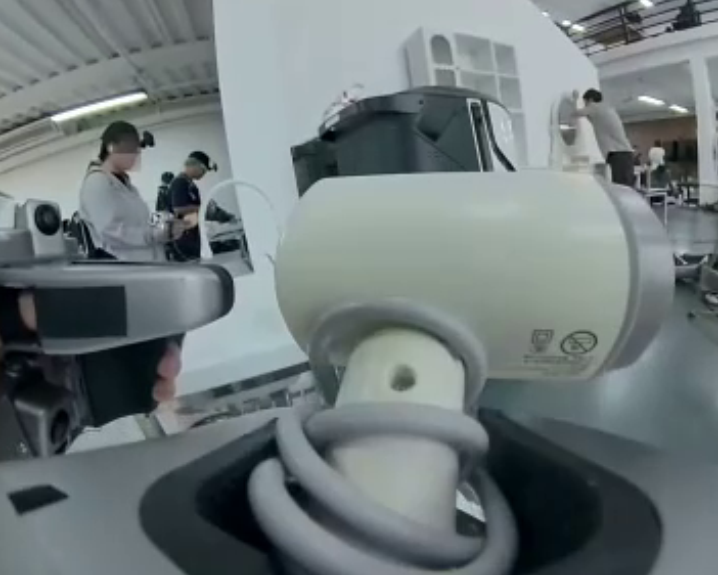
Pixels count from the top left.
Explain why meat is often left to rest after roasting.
Resting lets the juices settle back through the meat, so less runs out when it's carved.
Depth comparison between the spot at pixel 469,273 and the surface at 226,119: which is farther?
The surface at 226,119 is further away.
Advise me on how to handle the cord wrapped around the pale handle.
Unwind it gently loop by loop, without yanking or kinking it.
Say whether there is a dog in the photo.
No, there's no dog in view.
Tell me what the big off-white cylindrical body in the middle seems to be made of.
It seems to be made of smooth, hard plastic.
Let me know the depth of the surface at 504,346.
The camera is 0.093 meters from the surface at 504,346.
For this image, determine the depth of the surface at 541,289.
0.083 meters from the camera.
